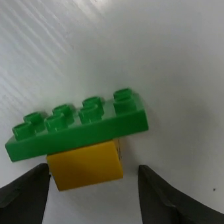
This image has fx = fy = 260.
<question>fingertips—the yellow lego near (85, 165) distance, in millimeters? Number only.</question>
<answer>32</answer>
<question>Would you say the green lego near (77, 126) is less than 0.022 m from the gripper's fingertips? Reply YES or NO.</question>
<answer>NO.</answer>
